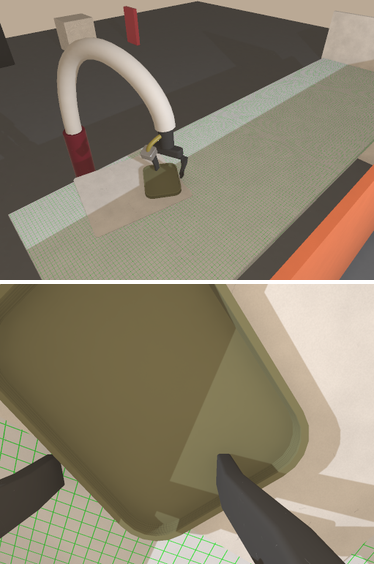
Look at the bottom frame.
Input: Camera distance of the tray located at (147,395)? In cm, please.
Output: I'd say 11.3 centimeters.
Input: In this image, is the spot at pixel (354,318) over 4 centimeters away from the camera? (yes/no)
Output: yes
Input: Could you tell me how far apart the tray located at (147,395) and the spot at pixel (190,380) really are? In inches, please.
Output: About 0.9 inches apart.
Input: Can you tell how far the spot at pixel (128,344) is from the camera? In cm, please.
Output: 10.6 centimeters, roughly.
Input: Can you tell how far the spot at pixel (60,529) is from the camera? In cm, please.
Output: The depth is 14.5 centimeters.
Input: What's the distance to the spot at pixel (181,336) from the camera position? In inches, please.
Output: Close to 4.1 inches.
